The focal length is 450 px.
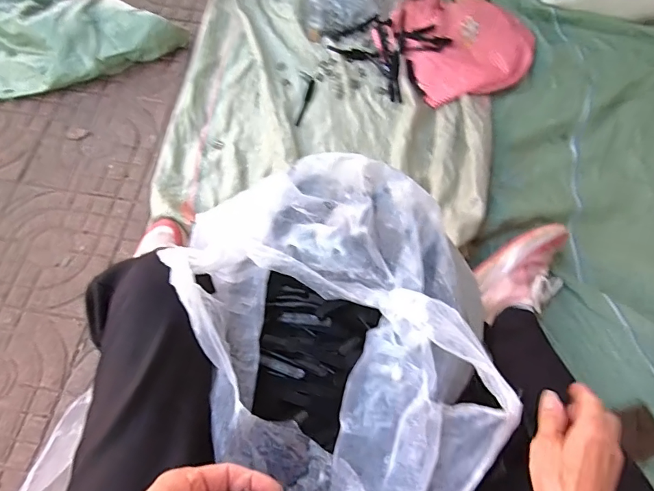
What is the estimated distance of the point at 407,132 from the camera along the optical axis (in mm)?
948

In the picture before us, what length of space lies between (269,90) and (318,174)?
569mm

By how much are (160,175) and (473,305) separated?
0.699m

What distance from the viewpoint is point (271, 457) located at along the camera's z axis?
0.407 metres

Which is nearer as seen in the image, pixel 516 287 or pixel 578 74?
pixel 516 287

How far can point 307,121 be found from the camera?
100.0cm

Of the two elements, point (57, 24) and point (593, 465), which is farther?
point (57, 24)

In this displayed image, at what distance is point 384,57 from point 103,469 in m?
1.002

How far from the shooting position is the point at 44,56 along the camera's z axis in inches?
40.03

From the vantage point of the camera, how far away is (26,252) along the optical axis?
2.886 feet

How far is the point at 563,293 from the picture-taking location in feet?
2.738

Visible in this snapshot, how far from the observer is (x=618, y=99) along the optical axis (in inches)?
39.20

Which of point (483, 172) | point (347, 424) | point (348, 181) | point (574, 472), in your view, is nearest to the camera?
point (574, 472)

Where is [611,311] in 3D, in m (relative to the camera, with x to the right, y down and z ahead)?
(0.508, 0.118, 0.802)

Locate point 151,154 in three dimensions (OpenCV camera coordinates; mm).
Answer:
(-375, -195, 962)

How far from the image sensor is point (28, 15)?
1033 millimetres

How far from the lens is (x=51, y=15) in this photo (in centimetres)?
100.7

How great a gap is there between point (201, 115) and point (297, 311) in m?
0.663

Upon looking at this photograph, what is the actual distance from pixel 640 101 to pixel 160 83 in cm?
109.9

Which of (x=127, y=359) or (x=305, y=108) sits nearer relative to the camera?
(x=127, y=359)

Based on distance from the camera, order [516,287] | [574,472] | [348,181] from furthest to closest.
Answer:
[516,287] → [348,181] → [574,472]

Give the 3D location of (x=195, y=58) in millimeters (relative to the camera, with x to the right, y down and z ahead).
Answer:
(-312, -444, 1067)

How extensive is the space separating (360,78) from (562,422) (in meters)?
0.870
